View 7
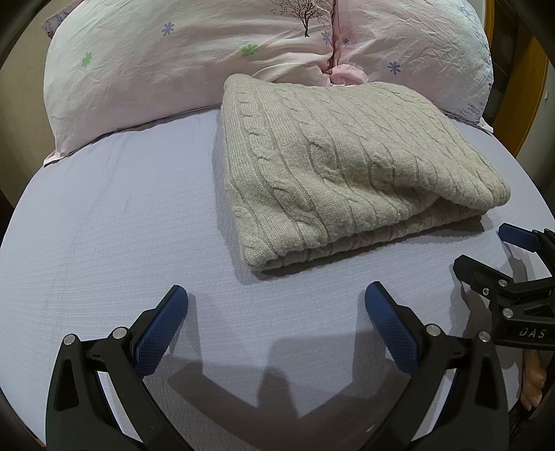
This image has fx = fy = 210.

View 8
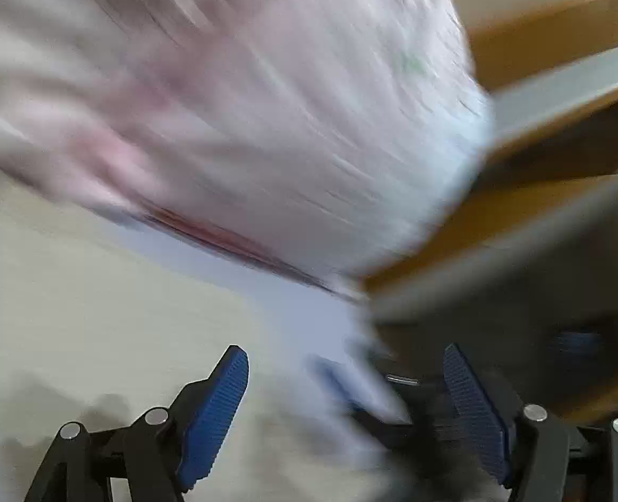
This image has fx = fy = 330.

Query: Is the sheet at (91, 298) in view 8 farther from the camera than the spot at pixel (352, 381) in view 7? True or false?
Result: True
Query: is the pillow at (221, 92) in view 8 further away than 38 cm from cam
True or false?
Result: False
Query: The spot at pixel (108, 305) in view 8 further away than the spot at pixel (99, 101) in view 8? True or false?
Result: True
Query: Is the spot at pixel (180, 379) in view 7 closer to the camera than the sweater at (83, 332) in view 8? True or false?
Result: True
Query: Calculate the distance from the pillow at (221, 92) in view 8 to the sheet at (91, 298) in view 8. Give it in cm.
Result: 17.0
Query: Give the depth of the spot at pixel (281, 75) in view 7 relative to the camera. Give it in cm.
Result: 23.3
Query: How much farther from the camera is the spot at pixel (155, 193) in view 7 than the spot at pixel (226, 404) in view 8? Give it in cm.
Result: 7.0
